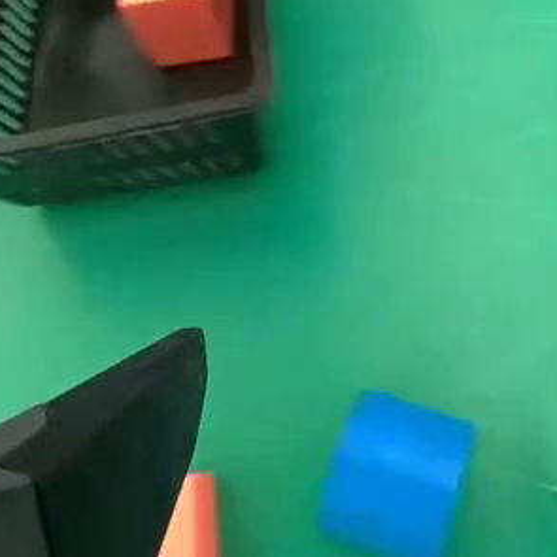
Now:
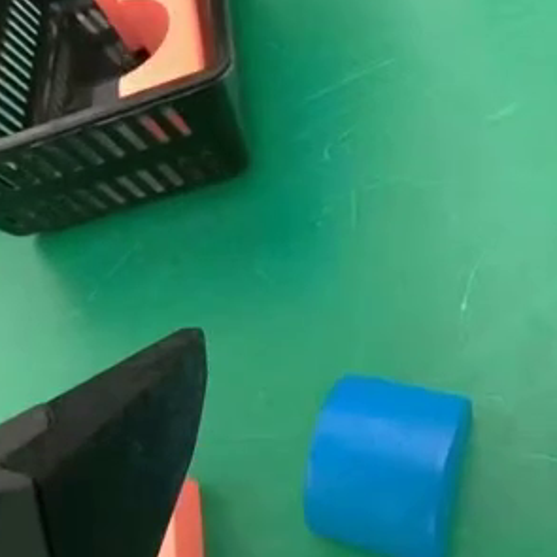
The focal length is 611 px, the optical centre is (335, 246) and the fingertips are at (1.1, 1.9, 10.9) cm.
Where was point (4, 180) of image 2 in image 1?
[22, 168]
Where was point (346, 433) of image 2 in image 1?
[364, 453]
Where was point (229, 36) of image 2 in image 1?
[268, 33]
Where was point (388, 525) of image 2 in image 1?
[397, 537]
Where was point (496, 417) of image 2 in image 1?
[498, 440]
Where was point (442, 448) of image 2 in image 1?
[455, 469]
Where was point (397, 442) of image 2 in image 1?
[410, 459]
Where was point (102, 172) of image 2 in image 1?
[121, 165]
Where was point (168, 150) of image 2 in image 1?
[192, 151]
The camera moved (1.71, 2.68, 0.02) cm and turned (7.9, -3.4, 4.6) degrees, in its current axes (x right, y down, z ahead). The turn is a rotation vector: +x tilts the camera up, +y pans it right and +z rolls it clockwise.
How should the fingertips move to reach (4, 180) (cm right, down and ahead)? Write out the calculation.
Match in image 1: (22, 168)
Lens distortion: small
Without the rotation = (22, 168) rotated by (-7.9, 3.4, -4.6) degrees = (66, 277)
Shift in y = 277 - 180 = 97 px
Pixels from centre = 277 - 246 = 31 px
Depth = (focal length · move down - pixels from centre · move ahead) / shift = (611 · 2.68 - 31 · 0.02) / 97 = (1637.48 - 0.62) / 97 = 1636.86 / 97 = 16.9 cm
Right of the camera = (x - centre x) · depth / focal length = (4 - 335) · 16.9 / 611 = -9.2 cm
Down from the camera = (y - centre y) · depth / focal length = (180 - 246) · 16.9 / 611 = -1.8 cm
From the fingertips = (right, down, depth) - fingertips = (-9.2, -1.8, 16.9) - (1.1, 1.9, 10.9) = (-10.3, -3.7, 6.0) cm
Between the fingers? no
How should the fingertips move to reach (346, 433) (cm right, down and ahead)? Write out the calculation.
Match in image 1: (364, 453)
Lens distortion: small
Without the rotation = (364, 453) rotated by (-7.9, 3.4, -4.6) degrees = (424, 549)
Shift in y = 549 - 433 = 116 px
Pixels from centre = 549 - 246 = 303 px
Depth = (focal length · move down - pixels from centre · move ahead) / shift = (611 · 2.68 - 303 · 0.02) / 116 = (1637.48 - 6.06) / 116 = 1631.42 / 116 = 14.1 cm
Right of the camera = (x - centre x) · depth / focal length = (346 - 335) · 14.1 / 611 = 0.3 cm
Down from the camera = (y - centre y) · depth / focal length = (433 - 246) · 14.1 / 611 = 4.3 cm
From the fingertips = (right, down, depth) - fingertips = (0.3, 4.3, 14.1) - (1.1, 1.9, 10.9) = (-0.8, 2.4, 3.2) cm
Between the fingers? no
